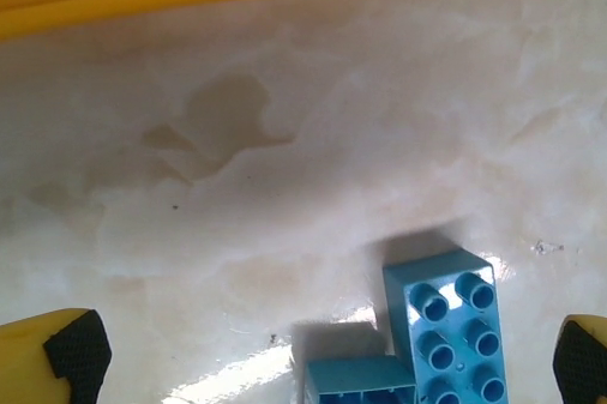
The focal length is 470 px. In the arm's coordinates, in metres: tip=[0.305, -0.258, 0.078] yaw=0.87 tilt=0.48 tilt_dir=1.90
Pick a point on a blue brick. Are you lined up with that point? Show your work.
Blue brick: at (361, 398)
Where the gripper would land: (279, 257)
Error right in the picture ≈ 0.024 m
Error up in the picture ≈ -0.042 m
Picture right, in the arm's axes = (cos(yaw), sin(yaw)) = (cos(0.87), sin(0.87)) = (0.645, 0.764)
Picture up, in the arm's axes = (-sin(yaw), cos(yaw)) = (-0.764, 0.645)
Move = error right × picture right + error up × picture up = 0.024 × (0.645, 0.764) + (-0.042) × (-0.764, 0.645) = (0.048, -0.009) m
Goal = tip + move = (0.305, -0.258) + (0.048, -0.009) = (0.353, -0.267) m
Length of the move = √(0.048² + (-0.009)²) = 0.049 m
Lined up (within 0.02 m)? 0.049 ≥ 0.02, so no
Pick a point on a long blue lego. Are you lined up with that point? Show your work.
Long blue lego: at (442, 296)
Where the gripper would land: (279, 257)
Error right in the picture ≈ 0.046 m
Error up in the picture ≈ -0.008 m
Picture right, in the arm's axes = (cos(yaw), sin(yaw)) = (cos(0.87), sin(0.87)) = (0.645, 0.764)
Picture up, in the arm's axes = (-sin(yaw), cos(yaw)) = (-0.764, 0.645)
Move = error right × picture right + error up × picture up = 0.046 × (0.645, 0.764) + (-0.008) × (-0.764, 0.645) = (0.036, 0.030) m
Goal = tip + move = (0.305, -0.258) + (0.036, 0.030) = (0.341, -0.228) m
Length of the move = √(0.036² + 0.030²) = 0.047 m
Lined up (within 0.02 m)? 0.047 ≥ 0.02, so no
